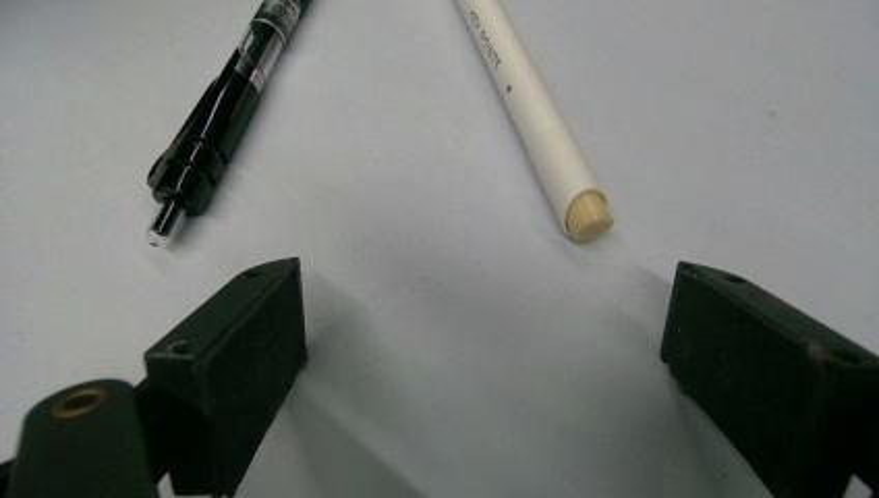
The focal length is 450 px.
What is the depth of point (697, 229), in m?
0.119
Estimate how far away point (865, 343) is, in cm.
10.4
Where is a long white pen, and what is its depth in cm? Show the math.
Location: (577, 200)
Edges: (514, 125), (555, 105)
Apparent size = √((555 - 514)² + (125 - 105)²) = 46 px
Actual size ≈ 1.2 cm
Distance = focal length × actual size / apparent size = 450 × 1.2 / 46 = 11.7 cm
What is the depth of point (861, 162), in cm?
12.9
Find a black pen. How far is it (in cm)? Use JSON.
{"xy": [187, 171], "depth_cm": 11.5}
